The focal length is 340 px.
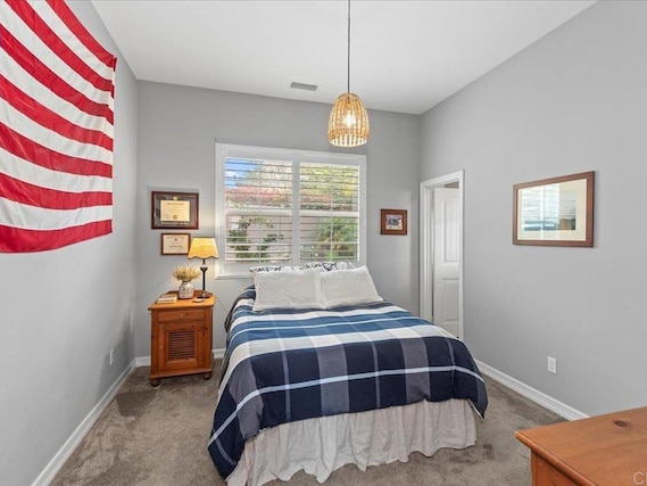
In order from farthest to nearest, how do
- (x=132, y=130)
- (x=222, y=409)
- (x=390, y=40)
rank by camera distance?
(x=132, y=130), (x=390, y=40), (x=222, y=409)

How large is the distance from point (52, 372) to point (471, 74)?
417 cm

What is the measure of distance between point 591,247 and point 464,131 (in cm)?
186

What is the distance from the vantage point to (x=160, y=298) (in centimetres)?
328

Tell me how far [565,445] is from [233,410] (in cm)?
153

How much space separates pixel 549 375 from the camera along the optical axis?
8.85 feet

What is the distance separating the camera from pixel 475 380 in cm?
217

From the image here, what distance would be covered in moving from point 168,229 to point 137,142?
0.95 metres

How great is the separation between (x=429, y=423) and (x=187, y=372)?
2.18 m

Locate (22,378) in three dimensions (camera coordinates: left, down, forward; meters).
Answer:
(1.46, 0.66, 1.68)

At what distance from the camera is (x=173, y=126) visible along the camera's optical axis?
146 inches

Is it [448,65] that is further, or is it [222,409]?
[448,65]

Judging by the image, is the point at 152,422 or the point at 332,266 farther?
the point at 332,266

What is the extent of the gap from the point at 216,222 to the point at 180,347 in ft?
4.52

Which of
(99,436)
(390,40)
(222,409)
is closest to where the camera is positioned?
(222,409)

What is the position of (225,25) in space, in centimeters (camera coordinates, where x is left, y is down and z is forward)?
(77, -172, 270)

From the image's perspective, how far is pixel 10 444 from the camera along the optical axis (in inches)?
62.7

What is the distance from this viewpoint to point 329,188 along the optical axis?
4.26 m

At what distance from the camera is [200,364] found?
3.20 metres

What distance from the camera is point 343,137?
2461 millimetres

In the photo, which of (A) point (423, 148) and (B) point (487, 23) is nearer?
(B) point (487, 23)

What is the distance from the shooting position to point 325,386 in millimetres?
1950

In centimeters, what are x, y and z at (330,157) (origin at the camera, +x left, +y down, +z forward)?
(-9, -106, 422)
